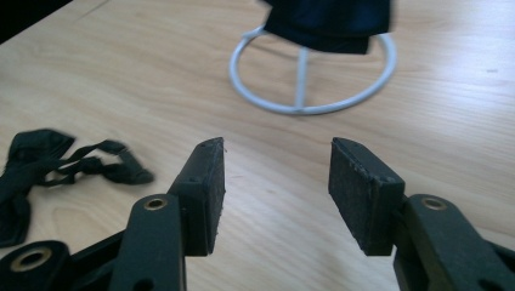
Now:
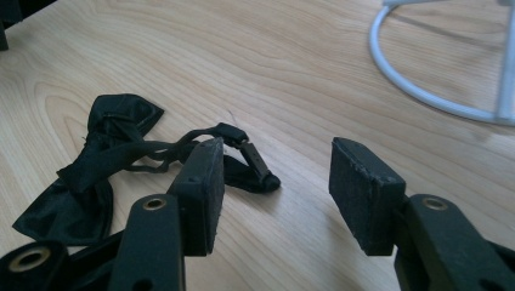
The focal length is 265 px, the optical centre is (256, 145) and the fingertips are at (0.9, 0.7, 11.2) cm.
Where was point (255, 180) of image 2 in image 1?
[129, 175]
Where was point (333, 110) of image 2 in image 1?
[199, 120]
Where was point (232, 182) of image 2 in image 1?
[118, 181]
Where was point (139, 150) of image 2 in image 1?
[46, 169]
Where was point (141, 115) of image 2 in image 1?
[54, 144]
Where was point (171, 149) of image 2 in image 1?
[75, 163]
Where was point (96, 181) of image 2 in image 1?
[13, 196]
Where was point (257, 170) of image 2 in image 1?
[130, 168]
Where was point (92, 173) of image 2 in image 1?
[8, 191]
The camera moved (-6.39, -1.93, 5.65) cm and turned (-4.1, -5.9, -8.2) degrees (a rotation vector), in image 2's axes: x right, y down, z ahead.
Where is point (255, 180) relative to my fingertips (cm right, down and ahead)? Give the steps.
Match in image 1: (129, 175)
Lens distortion: small
Corrected for the turn = (129, 175) rotated by (4.1, 5.9, 8.2) degrees = (160, 139)
Shift in x = 160 - 255 = -95 px
Pixels from centre = 160 - 256 = -96 px
Depth = (focal length * move right - pixels from centre * move ahead) / shift = (265 * (-6.39) - (-96) * 5.65) / (-95) = (-1693.35 - (-542.4)) / (-95) = -1150.95 / (-95) = 12.1 cm
Right of the camera = (x - centre x) * depth / focal length = (255 - 256) * 12.1 / 265 = 0.0 cm
Down from the camera = (y - centre y) * depth / focal length = (180 - 145) * 12.1 / 265 = 1.6 cm
From the fingertips = (right, down, depth) - fingertips = (0.0, 1.6, 12.1) - (0.9, 0.7, 11.2) = (-0.9, 0.9, 0.9) cm
Between the fingers? maybe
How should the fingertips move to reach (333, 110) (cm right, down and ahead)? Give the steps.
Match in image 1: (199, 120)
Lens distortion: small
Corrected for the turn = (199, 120) rotated by (4.1, 5.9, 8.2) degrees = (232, 95)
Shift in x = 232 - 333 = -101 px
Pixels from centre = 232 - 256 = -24 px
Depth = (focal length * move right - pixels from centre * move ahead) / shift = (265 * (-6.39) - (-24) * 5.65) / (-101) = (-1693.35 - (-135.6)) / (-101) = -1557.75 / (-101) = 15.4 cm
Right of the camera = (x - centre x) * depth / focal length = (333 - 256) * 15.4 / 265 = 4.5 cm
Down from the camera = (y - centre y) * depth / focal length = (110 - 145) * 15.4 / 265 = -2.0 cm
From the fingertips = (right, down, depth) - fingertips = (4.5, -2.0, 15.4) - (0.9, 0.7, 11.2) = (3.6, -2.7, 4.2) cm
Between the fingers? no
